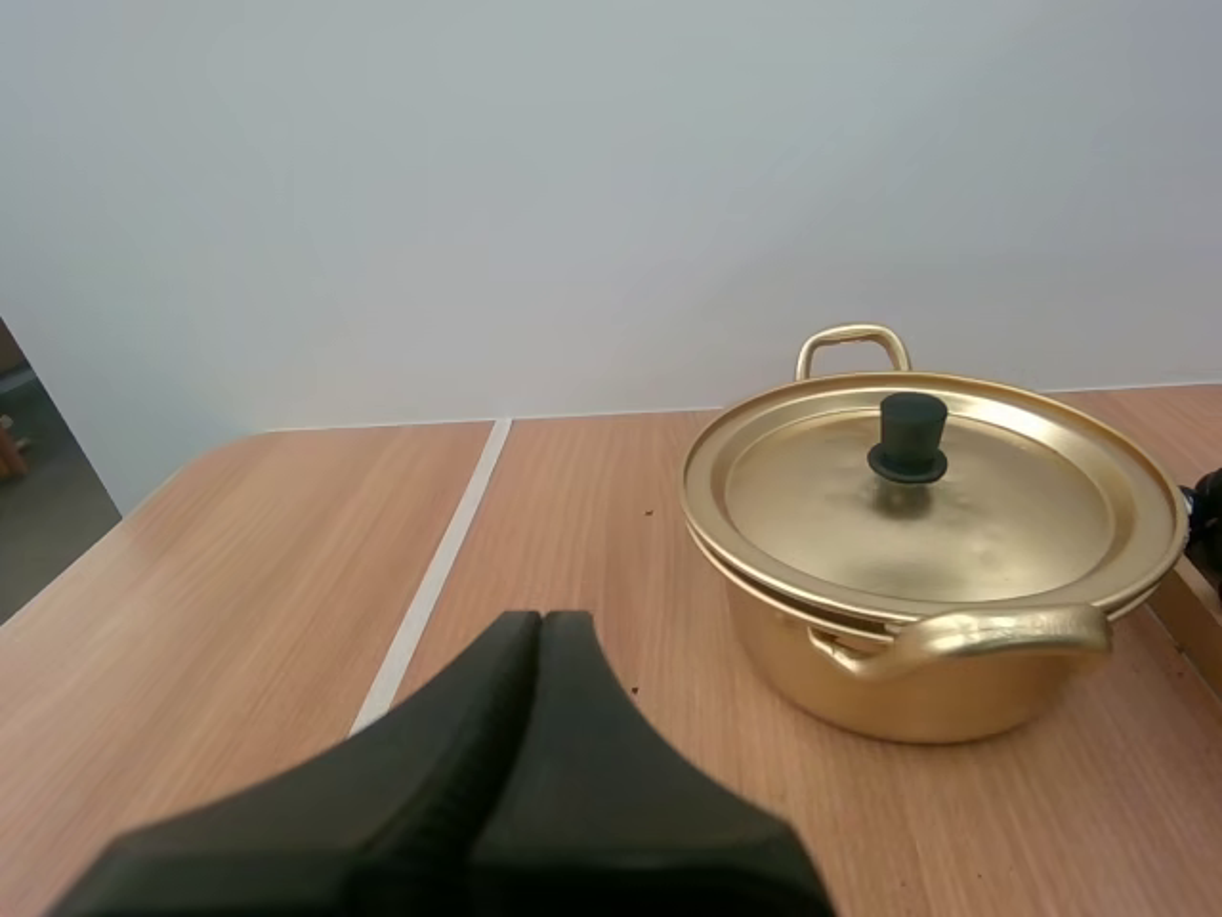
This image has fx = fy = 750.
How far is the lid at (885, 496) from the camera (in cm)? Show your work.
Real size: about 16.6 cm
Edges: (685, 507), (1169, 481)
Apparent size = sqrt((1169 - 685)^2 + (507 - 481)^2) = 485 px
Depth = focal length * real size / apparent size = 750 * 16.6 / 485 = 25.7 cm
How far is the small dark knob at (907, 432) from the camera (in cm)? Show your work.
Real size: about 3.3 cm
Edges: (907, 392), (907, 482)
Apparent size = 482 - 392 = 90 px
Depth = focal length * real size / apparent size = 750 * 3.3 / 90 = 27.5 cm
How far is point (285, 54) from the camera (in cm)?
40.1
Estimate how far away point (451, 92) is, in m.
0.405
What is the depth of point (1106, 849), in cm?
22.0
